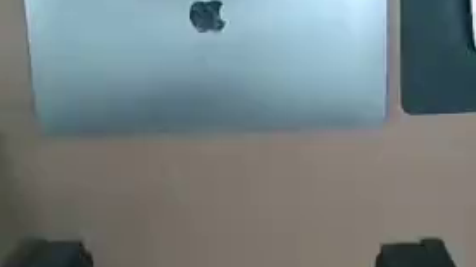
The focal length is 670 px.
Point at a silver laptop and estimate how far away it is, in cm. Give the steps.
Pixel: (194, 6)
Edges: (27, 11), (387, 3)
Span in pixels = √((387 − 27)² + (11 − 3)²) = 360 px
Physical span ≈ 30.6 cm
Distance from the camera = focal length × physical span / span in pixels = 670 × 30.6 / 360 = 57.0 cm
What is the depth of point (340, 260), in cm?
62.0
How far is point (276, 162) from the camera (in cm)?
60.0
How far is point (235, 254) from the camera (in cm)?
61.8
